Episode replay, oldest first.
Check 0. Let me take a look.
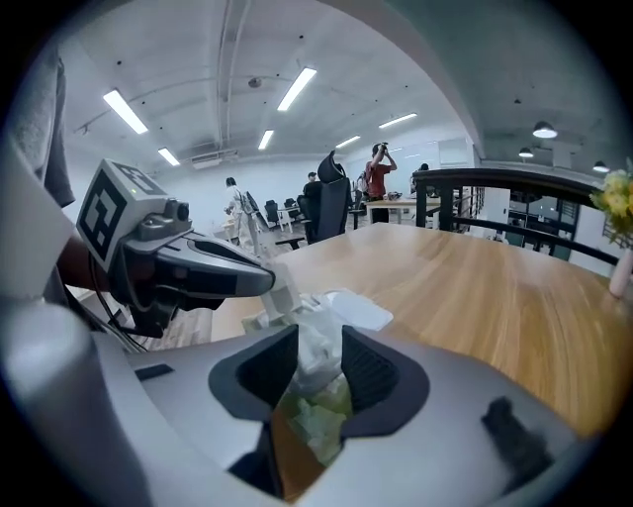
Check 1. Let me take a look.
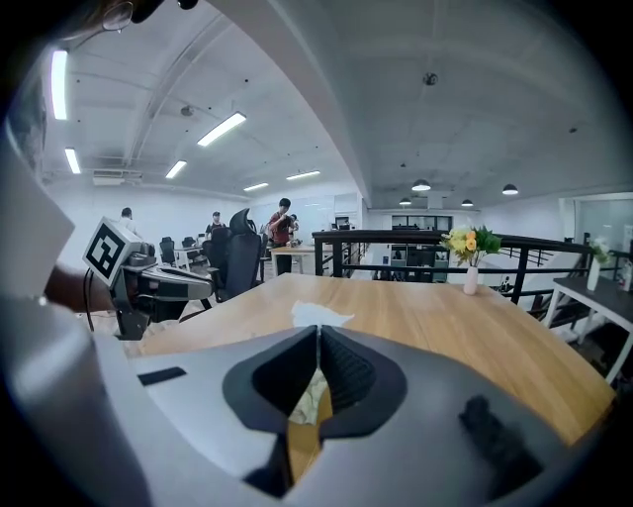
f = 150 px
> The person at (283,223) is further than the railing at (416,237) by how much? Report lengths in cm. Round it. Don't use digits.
one hundred sixty-four centimetres
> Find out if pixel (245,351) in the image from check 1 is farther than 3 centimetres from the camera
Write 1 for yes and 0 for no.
1
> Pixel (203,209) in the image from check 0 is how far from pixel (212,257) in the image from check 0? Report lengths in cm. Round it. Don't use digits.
six hundred three centimetres
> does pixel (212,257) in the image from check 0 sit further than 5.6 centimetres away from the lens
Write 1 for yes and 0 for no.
1
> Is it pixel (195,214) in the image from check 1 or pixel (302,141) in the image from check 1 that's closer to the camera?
pixel (302,141) in the image from check 1
